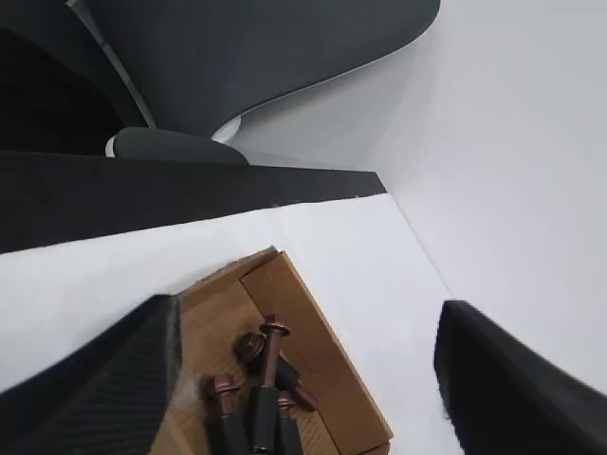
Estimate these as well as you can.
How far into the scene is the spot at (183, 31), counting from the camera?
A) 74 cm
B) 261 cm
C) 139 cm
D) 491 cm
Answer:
A) 74 cm
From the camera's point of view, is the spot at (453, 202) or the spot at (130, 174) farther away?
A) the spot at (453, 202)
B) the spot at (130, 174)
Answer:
A) the spot at (453, 202)
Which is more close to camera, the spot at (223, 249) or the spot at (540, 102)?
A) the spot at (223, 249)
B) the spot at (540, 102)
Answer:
A) the spot at (223, 249)
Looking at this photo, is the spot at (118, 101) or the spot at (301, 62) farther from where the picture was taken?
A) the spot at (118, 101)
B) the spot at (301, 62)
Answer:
A) the spot at (118, 101)
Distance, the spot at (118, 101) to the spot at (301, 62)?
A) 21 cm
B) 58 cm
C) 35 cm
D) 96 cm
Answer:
C) 35 cm
